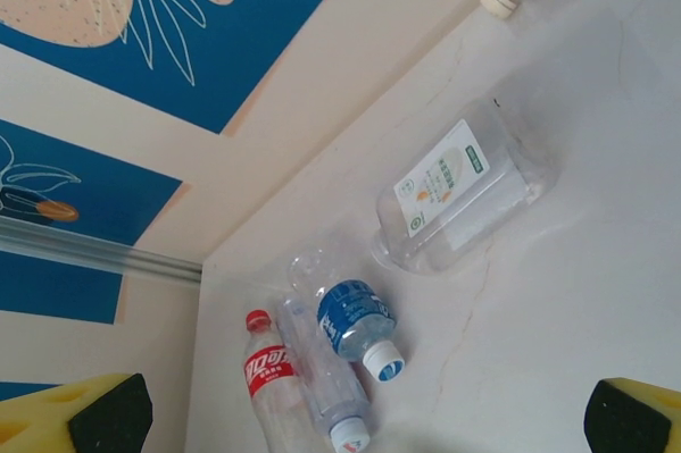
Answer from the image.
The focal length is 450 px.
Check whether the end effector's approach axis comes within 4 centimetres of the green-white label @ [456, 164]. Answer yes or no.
no
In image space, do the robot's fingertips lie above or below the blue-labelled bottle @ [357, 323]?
below
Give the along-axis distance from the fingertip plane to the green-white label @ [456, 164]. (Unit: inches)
11 inches
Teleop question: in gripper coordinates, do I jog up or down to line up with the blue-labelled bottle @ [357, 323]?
down
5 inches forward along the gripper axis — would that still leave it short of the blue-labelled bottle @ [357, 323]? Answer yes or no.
yes
